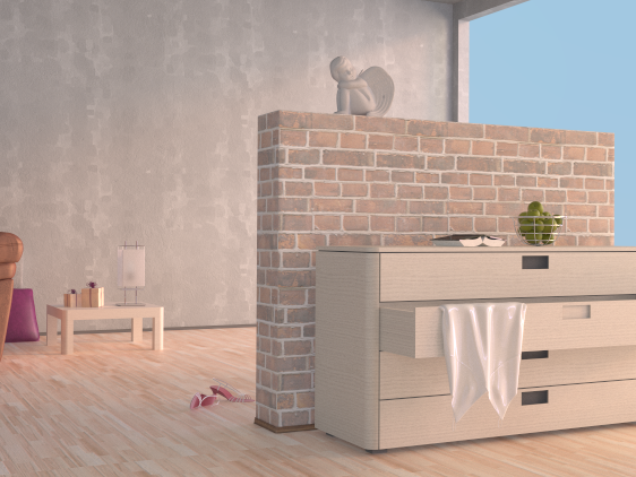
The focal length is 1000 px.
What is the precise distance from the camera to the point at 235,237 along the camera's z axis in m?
7.10

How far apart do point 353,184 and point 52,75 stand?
3.77 m

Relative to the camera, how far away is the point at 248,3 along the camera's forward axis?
7.13 m

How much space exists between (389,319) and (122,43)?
4.44m

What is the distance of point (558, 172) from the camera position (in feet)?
12.3

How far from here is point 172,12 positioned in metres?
6.91

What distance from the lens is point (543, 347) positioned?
292 centimetres

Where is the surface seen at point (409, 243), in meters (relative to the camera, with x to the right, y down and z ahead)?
(0.32, 0.02, 3.50)

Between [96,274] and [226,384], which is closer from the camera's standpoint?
[226,384]

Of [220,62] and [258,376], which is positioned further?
[220,62]

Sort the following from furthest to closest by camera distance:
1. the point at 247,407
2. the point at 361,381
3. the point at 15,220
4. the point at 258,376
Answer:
the point at 15,220 > the point at 247,407 > the point at 258,376 > the point at 361,381

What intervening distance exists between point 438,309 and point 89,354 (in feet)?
10.5

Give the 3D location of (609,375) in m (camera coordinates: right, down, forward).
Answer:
(0.97, 0.46, 3.29)

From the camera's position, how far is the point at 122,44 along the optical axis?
6776mm

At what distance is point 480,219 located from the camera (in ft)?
11.9

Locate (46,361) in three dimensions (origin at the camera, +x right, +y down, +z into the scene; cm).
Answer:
(-137, 62, 525)

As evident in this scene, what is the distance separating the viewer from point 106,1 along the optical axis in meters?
6.74

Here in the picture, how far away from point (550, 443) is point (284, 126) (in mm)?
1327

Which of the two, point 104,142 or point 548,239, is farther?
point 104,142

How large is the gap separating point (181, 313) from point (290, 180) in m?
3.79

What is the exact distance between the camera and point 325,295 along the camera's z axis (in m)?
3.22

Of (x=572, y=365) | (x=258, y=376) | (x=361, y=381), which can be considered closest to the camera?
(x=361, y=381)

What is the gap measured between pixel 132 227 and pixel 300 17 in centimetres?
194
